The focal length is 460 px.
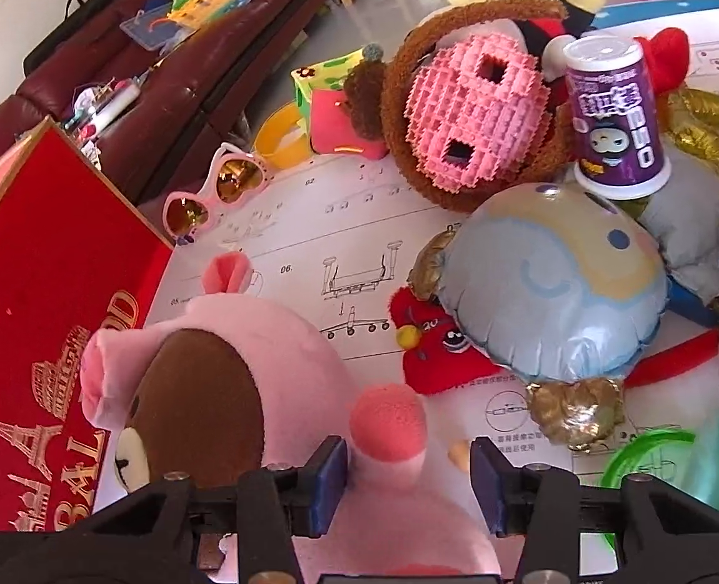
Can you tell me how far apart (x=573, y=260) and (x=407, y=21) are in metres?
2.067

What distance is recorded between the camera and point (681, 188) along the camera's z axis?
0.178 meters

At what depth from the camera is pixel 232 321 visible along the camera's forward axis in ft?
0.524

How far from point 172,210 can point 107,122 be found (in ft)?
4.472

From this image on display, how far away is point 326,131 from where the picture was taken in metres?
0.353

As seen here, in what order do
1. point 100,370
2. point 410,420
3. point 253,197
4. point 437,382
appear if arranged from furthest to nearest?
point 253,197, point 437,382, point 100,370, point 410,420

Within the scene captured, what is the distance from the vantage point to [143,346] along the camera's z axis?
0.196 m

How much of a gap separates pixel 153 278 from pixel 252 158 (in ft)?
0.525

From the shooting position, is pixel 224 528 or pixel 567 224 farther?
pixel 567 224

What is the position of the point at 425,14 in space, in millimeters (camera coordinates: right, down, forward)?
(257, -1252, 1813)

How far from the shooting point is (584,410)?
16.4 cm

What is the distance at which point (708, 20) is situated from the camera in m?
0.273

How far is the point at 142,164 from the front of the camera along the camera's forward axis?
4.201ft

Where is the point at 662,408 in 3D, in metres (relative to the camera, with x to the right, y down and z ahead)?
(0.137, 0.051, 0.175)

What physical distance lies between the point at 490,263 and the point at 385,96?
150mm

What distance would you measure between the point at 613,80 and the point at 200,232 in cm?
40.1

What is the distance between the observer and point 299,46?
2.179m

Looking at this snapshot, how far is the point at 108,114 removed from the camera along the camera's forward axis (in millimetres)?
1458

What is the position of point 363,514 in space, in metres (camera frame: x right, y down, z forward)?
(0.000, 0.061, 0.118)

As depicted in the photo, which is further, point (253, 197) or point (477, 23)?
point (253, 197)

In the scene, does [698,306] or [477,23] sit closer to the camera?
[698,306]

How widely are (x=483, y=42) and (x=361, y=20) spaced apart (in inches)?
88.43

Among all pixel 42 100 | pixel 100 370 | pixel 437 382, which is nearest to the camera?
pixel 100 370
